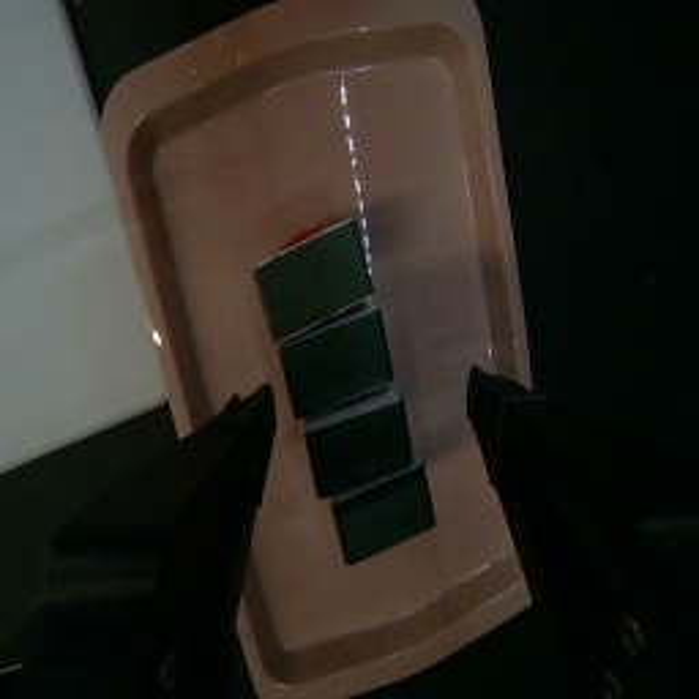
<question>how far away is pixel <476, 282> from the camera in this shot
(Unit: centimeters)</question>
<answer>That's 19.1 cm.</answer>
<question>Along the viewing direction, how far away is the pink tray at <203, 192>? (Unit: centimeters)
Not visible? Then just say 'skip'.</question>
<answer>The depth is 17.0 cm.</answer>
